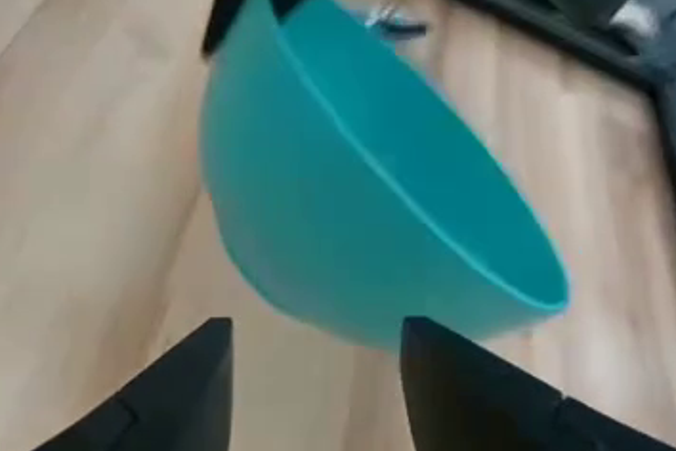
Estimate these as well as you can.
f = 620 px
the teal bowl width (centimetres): 11.7
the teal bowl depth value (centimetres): 15.9
